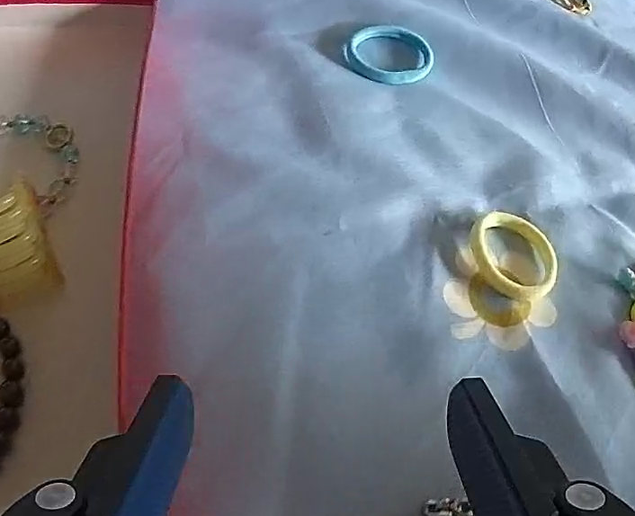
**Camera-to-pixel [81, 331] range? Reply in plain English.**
I'd estimate 0.158 m.

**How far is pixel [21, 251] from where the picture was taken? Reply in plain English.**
Maybe 0.150 m.

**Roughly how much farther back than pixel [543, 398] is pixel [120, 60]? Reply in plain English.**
Looks like 0.057 m.

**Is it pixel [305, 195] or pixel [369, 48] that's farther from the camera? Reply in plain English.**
It would be pixel [369, 48].

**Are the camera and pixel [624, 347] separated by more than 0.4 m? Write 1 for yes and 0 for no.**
0

